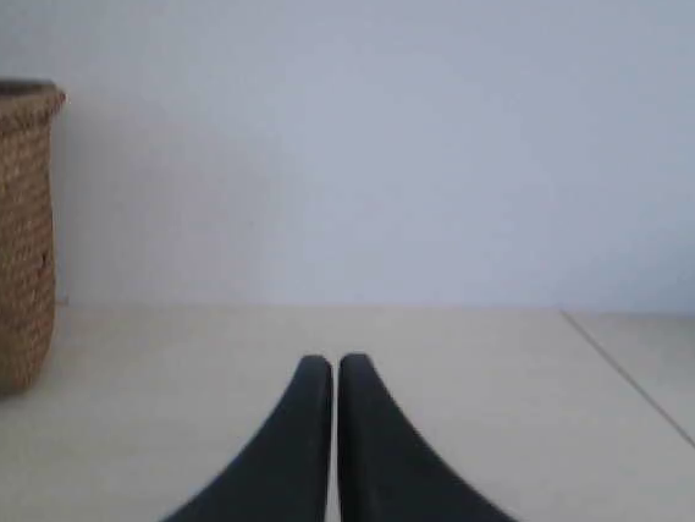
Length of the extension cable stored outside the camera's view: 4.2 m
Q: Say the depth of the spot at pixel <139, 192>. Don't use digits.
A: Sixty-three centimetres
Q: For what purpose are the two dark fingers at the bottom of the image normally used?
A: Gripping and holding objects
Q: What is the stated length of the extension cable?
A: 4.2 m
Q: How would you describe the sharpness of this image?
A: Soft and somewhat blurry
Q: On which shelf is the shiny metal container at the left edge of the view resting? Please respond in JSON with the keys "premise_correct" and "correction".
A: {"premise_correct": false, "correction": "The container at the left edge is woven rather than shiny metal, and it rests on a flat pale surface, not a shelf."}
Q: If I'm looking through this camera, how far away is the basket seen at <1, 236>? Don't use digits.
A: Forty-seven centimetres
